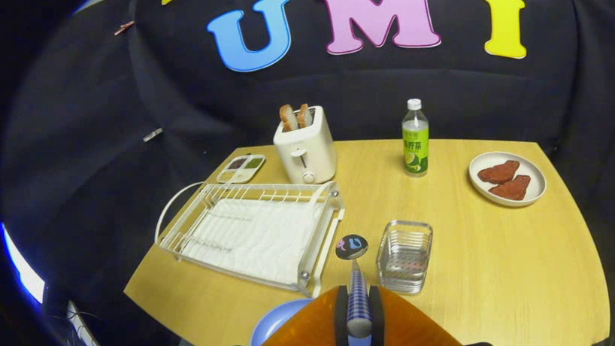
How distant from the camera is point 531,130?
0.617 metres

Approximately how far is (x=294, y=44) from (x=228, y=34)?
0.257 m

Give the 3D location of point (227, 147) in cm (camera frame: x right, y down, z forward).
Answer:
(-36.2, -13.5, 106.0)

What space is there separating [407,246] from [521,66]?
76.0 centimetres

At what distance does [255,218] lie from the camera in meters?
0.576

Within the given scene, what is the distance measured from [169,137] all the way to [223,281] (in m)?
0.837

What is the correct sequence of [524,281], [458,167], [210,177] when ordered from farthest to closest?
1. [210,177]
2. [458,167]
3. [524,281]

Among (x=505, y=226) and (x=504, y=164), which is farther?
(x=504, y=164)

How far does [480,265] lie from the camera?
304 millimetres

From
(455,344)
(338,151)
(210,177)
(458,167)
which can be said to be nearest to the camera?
(455,344)

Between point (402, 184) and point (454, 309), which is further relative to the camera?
point (402, 184)

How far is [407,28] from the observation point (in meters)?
0.563

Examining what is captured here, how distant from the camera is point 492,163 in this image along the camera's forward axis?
19.43 inches

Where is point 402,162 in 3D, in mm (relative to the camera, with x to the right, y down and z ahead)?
(249, -36, 617)

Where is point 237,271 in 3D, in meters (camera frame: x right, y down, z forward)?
(-0.143, 0.208, 0.423)

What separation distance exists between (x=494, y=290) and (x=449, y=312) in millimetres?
87

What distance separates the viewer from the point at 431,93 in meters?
0.674

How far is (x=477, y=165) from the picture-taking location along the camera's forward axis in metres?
0.496

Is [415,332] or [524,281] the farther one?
[524,281]

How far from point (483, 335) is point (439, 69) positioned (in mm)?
778

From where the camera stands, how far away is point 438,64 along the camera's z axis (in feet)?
1.988

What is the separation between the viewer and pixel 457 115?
2.264 feet

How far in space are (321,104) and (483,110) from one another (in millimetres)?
556
